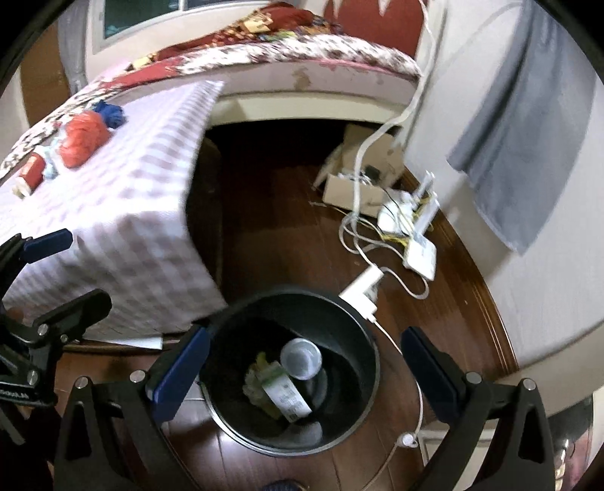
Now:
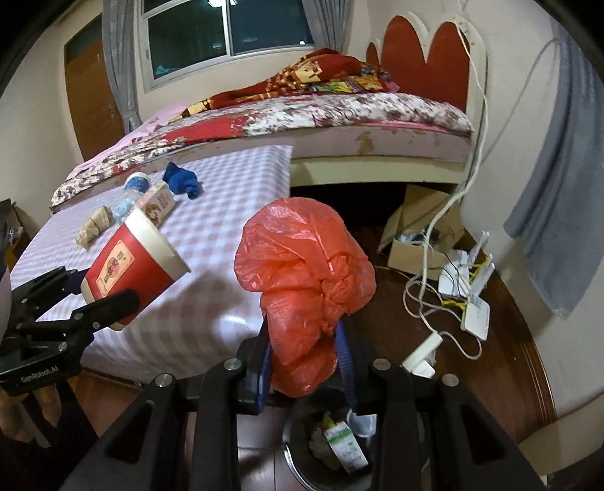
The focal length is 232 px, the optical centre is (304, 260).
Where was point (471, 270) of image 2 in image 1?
[414, 211]
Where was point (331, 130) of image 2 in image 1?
[267, 65]
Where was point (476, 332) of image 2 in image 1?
[421, 271]
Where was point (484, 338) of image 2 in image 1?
[431, 278]
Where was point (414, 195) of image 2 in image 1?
[355, 136]
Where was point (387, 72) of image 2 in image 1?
[341, 24]
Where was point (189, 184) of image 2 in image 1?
[114, 115]
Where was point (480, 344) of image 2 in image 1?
[427, 284]
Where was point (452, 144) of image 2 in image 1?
[396, 85]
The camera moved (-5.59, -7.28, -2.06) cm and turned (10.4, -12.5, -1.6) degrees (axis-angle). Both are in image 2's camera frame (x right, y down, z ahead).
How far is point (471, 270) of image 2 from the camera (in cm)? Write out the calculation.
In image 1: (414, 211)
Lens distortion: too large to triangulate
Estimated depth ≈ 71.6 cm
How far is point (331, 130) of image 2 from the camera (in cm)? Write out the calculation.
In image 1: (267, 65)
Lens distortion: too large to triangulate
Estimated depth ≈ 59.7 cm
